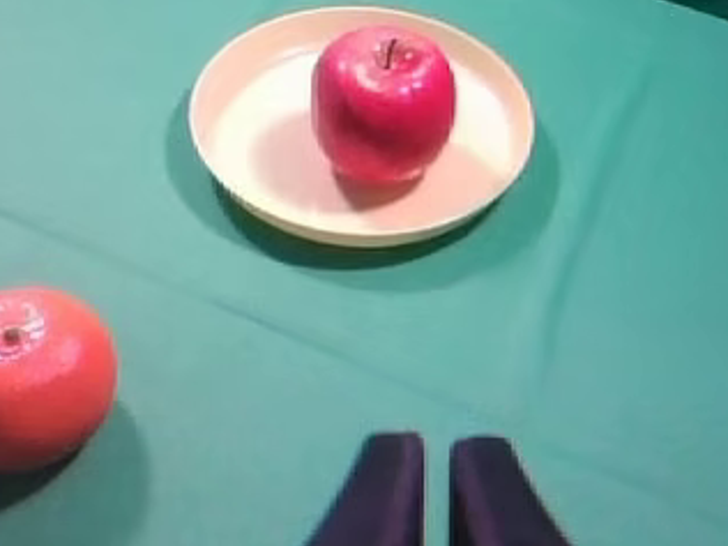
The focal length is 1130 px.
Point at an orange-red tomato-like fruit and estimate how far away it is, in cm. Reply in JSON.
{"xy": [14, 376], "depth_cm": 44.1}
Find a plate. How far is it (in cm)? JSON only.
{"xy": [249, 123], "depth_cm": 62.5}
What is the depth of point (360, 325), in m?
0.54
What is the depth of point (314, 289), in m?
0.55
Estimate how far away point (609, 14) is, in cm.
73.1
